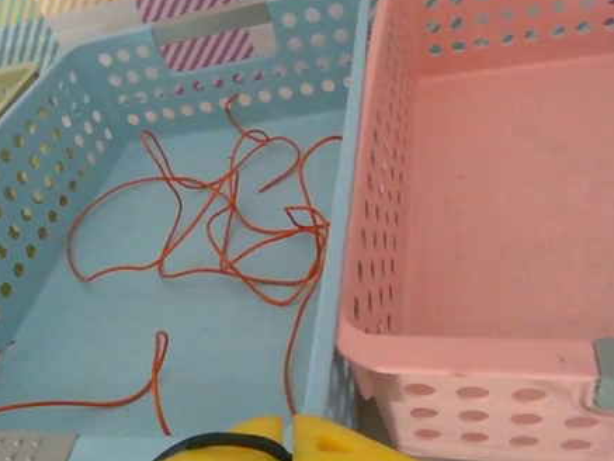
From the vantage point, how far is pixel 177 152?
38.7 centimetres

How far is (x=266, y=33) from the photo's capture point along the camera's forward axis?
0.451 m

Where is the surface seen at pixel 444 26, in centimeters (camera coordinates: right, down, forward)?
(8.7, -13.0, 35.6)

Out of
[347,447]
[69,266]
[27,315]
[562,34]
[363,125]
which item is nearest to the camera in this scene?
[347,447]

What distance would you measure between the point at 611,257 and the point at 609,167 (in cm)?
6.1

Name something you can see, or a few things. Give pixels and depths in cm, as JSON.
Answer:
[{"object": "blue basket", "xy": [48, 153], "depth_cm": 33.5}]

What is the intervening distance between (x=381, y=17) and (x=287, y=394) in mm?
189

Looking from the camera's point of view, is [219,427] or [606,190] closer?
[219,427]

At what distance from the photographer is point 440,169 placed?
311 mm

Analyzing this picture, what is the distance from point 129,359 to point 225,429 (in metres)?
0.068

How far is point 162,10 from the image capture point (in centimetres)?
45.3

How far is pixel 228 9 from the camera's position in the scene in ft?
1.112

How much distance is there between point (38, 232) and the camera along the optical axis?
322mm

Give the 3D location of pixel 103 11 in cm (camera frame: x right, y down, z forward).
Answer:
(-17.2, -18.4, 45.9)

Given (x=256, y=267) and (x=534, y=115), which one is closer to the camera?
(x=256, y=267)

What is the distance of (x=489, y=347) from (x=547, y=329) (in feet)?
0.349

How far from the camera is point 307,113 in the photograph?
1.243 ft

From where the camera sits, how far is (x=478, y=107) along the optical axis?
345mm
